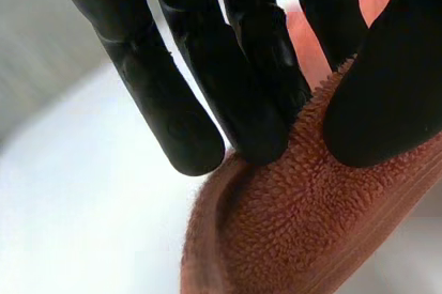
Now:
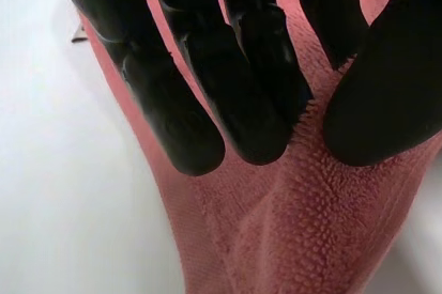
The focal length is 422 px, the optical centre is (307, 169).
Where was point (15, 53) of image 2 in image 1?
[107, 261]
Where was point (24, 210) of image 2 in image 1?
out of view
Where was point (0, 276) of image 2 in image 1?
out of view
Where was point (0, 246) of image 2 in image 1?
out of view
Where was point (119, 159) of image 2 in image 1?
out of view
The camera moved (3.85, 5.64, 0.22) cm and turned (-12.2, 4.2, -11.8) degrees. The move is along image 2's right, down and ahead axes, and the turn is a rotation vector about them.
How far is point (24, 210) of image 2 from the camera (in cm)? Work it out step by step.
Match in image 1: out of view, so can't triangulate
Depth ≈ 22.8 cm
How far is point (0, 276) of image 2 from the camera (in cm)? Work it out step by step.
Match in image 1: out of view, so can't triangulate
Depth ≈ 20.8 cm
